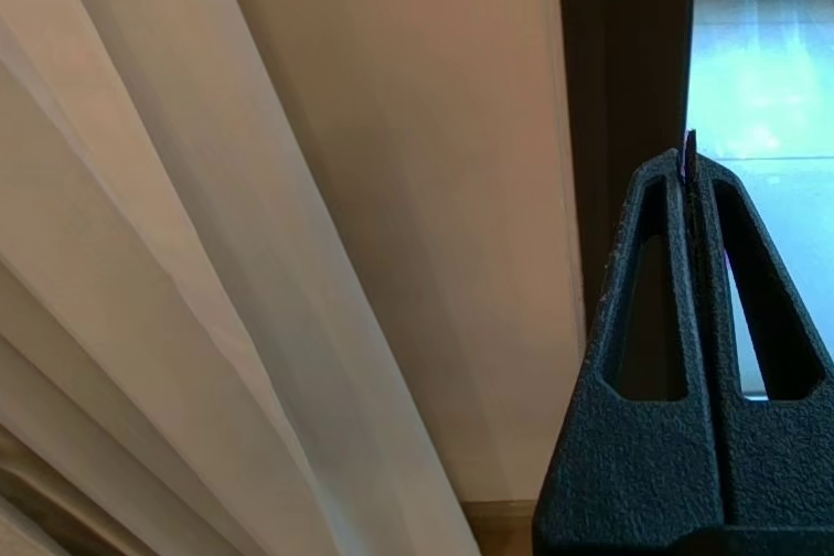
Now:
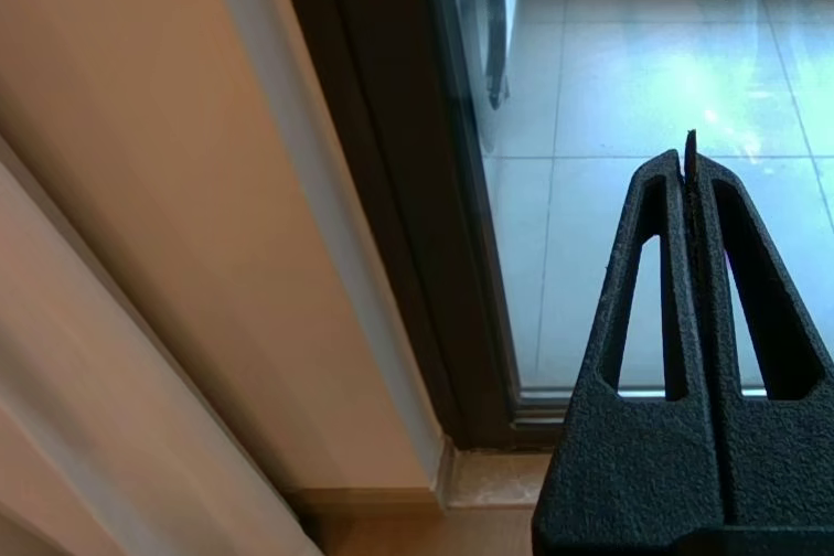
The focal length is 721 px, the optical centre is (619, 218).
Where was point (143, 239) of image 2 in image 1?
[385, 275]
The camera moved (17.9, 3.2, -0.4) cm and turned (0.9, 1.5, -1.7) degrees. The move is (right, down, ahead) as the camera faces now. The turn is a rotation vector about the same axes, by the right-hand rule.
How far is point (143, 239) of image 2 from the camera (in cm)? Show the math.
In image 1: (385, 275)
Lens distortion: small
With the camera's turn undone = (385, 275) rotated by (-0.9, -1.5, 1.7) degrees = (362, 280)
Shift in x = 362 − 143 = 219 px
Pixels from centre = 362 − 619 = -257 px
Depth = (focal length × move right − pixels from centre × move ahead) ÷ shift = (721 × 17.9 − (-257) × (-0.4)) ÷ 219 = (12905.9 − 102.8) ÷ 219 = 12803.1 ÷ 219 = 58.5 cm
